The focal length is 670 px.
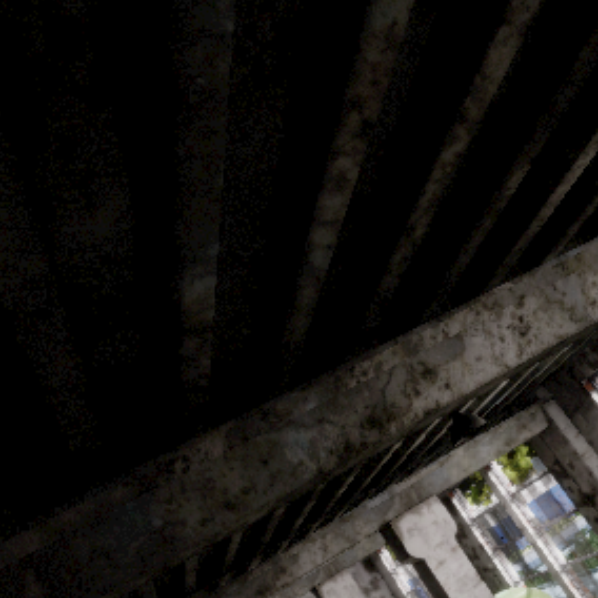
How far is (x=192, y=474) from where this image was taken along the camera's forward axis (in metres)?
3.01

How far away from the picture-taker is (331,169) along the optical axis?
7.25 feet

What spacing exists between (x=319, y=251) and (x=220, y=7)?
122 centimetres

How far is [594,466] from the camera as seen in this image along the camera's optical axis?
32.6 ft

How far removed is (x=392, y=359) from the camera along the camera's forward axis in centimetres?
345

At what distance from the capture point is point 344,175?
7.49ft

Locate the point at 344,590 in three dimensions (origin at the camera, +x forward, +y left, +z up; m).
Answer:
(14.05, -0.98, -6.45)

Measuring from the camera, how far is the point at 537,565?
3057 cm

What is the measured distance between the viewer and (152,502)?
9.59ft

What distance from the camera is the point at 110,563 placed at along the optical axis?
2.80 meters

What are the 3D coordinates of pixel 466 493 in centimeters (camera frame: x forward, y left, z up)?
(5852, -1488, -1765)

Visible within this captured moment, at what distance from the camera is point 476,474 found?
55008 mm

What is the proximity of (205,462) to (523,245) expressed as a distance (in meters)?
2.22

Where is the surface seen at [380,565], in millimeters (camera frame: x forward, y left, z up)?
(19987, -2500, -8341)
